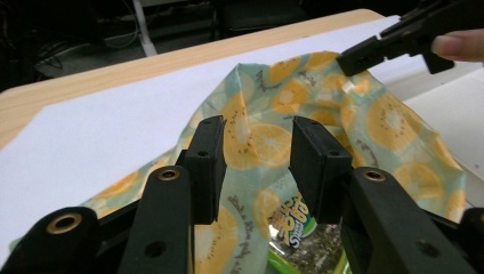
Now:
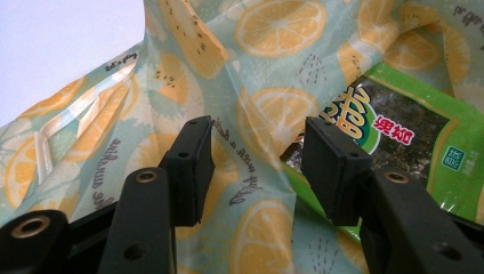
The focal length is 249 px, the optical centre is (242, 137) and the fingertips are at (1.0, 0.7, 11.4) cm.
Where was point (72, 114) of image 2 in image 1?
[130, 197]
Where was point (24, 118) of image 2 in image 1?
[102, 198]
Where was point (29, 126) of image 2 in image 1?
[105, 203]
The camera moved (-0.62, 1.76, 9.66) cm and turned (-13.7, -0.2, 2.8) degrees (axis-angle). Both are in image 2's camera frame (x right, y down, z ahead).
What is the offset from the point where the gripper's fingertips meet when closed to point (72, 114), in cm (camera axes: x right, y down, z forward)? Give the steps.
Match in image 1: (130, 197)
Lens distortion: small
Corrected for the turn = (130, 197) rotated by (13.7, 0.2, -2.8) degrees = (136, 141)
Parallax in x = 136 - 72 = 64 px
Pixels from centre = 136 - 242 = -106 px
Depth = (focal length * move right - pixels from centre * move ahead) / parallax = (249 * (-0.62) - (-106) * 9.66) / 64 = (-154.38 - (-1023.96)) / 64 = 869.58 / 64 = 13.6 cm
Right of the camera = (x - centre x) * depth / focal length = (72 - 242) * 13.6 / 249 = -9.3 cm
Down from the camera = (y - centre y) * depth / focal length = (114 - 137) * 13.6 / 249 = -1.3 cm
From the fingertips = (right, down, depth) - fingertips = (-9.3, -1.3, 13.6) - (1.0, 0.7, 11.4) = (-10.3, -2.0, 2.2) cm
If I closed now, would that point be between the fingertips? no
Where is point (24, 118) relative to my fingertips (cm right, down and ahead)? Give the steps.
Match in image 1: (102, 198)
Lens distortion: small
Corrected for the turn = (102, 198) rotated by (13.7, 0.2, -2.8) degrees = (109, 144)
Parallax in x = 109 - 24 = 85 px
Pixels from centre = 109 - 242 = -133 px
Depth = (focal length * move right - pixels from centre * move ahead) / parallax = (249 * (-0.62) - (-133) * 9.66) / 85 = (-154.38 - (-1284.78)) / 85 = 1130.4 / 85 = 13.3 cm
Right of the camera ~ -11.8 cm
Down from the camera ~ -1.0 cm
From the fingertips = (right, down, depth) - fingertips = (-11.8, -1.0, 13.3) - (1.0, 0.7, 11.4) = (-12.8, -1.7, 1.9) cm
If I closed now, would that point be between the fingertips? no
